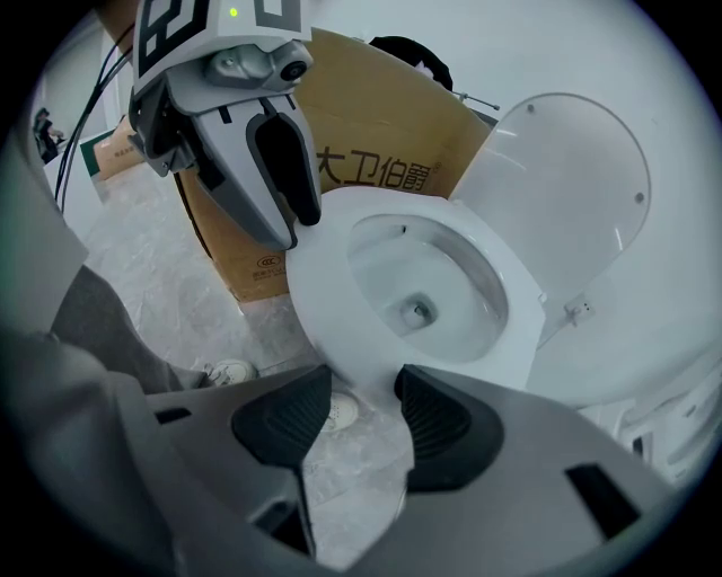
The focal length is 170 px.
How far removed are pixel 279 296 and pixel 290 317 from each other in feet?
0.294

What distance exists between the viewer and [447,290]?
0.411 metres

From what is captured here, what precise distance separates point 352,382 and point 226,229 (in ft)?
1.290

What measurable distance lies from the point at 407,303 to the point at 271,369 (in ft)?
1.487

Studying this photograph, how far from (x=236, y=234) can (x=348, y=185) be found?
27.8 cm

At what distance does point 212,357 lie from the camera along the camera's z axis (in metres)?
0.396

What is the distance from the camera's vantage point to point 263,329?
0.494 meters

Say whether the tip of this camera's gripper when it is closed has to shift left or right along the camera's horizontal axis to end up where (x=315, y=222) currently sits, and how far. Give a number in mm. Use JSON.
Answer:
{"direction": "left", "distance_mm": 40}

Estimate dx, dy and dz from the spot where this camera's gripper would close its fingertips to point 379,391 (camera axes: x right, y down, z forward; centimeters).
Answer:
(1.7, 2.2, -0.1)

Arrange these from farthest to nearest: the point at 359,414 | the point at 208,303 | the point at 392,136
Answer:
the point at 208,303
the point at 359,414
the point at 392,136

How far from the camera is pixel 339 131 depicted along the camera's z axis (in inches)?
9.88

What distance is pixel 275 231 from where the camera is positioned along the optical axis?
9.2 cm

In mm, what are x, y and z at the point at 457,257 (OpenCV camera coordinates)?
(223, -63, 375)

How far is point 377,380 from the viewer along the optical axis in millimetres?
108

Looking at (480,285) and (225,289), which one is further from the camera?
(225,289)

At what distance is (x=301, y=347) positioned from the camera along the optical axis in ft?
1.639

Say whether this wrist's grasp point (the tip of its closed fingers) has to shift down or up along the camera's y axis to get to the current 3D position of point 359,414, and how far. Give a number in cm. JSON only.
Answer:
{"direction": "down", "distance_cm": 30.8}

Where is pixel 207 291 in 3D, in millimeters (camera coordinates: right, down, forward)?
(-577, 28, 492)

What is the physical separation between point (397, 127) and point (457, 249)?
0.985 feet

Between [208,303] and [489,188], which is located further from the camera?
[208,303]

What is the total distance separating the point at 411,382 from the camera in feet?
0.297

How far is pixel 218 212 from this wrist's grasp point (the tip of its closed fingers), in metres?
0.376

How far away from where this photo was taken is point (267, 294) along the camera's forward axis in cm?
53.9

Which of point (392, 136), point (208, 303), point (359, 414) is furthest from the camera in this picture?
point (208, 303)

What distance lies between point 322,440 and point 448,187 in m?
0.860

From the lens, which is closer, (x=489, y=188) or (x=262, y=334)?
(x=489, y=188)

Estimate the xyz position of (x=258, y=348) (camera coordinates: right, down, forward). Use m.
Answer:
(-0.328, 0.203, 0.460)
